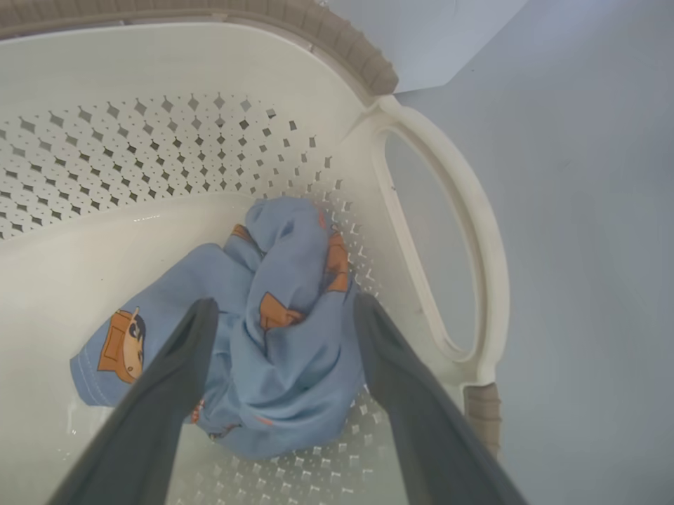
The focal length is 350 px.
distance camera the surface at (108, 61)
Around 11.7 centimetres.
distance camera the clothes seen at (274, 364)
Around 12.2 centimetres.
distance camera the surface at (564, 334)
Around 27.2 centimetres.
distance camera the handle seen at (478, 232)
Around 9.5 centimetres.
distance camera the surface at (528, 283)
Around 27.5 centimetres.
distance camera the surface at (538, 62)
Around 32.5 centimetres.
